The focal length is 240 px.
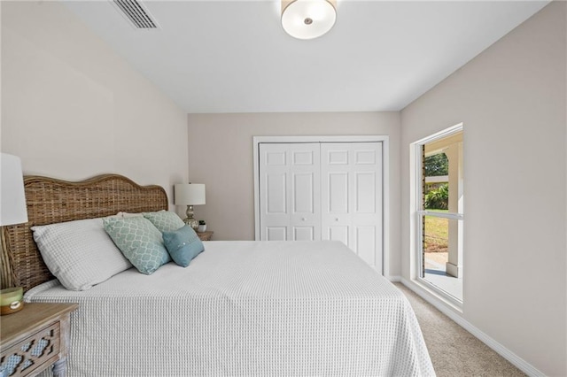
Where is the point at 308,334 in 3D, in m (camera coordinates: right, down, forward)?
(0.13, 0.72, 1.19)

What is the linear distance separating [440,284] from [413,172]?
4.78 ft

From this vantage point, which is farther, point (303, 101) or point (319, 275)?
point (303, 101)

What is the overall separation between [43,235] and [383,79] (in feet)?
9.92

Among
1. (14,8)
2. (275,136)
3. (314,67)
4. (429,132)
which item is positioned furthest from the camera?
(275,136)

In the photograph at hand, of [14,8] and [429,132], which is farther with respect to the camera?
[429,132]

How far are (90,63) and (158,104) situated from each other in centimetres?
95

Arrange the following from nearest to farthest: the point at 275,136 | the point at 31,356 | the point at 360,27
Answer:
the point at 31,356 → the point at 360,27 → the point at 275,136

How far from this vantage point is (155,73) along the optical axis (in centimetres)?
239

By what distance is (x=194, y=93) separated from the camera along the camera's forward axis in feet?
9.37

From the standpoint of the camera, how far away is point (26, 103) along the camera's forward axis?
1330mm

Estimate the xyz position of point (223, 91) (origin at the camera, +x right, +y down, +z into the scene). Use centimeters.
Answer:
(-70, -114, 281)

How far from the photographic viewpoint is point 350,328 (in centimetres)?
119

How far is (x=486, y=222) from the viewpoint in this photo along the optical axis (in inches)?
80.0

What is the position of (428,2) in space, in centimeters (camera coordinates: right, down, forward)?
(92, -119, 152)

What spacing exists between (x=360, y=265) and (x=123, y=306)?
4.66ft

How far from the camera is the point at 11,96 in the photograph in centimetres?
126

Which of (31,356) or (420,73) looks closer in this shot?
(31,356)

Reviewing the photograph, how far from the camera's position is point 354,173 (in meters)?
3.63

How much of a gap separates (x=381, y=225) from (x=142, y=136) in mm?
3328

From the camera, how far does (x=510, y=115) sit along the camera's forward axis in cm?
181

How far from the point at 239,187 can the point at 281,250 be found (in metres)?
1.67

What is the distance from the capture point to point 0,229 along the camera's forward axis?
3.72ft
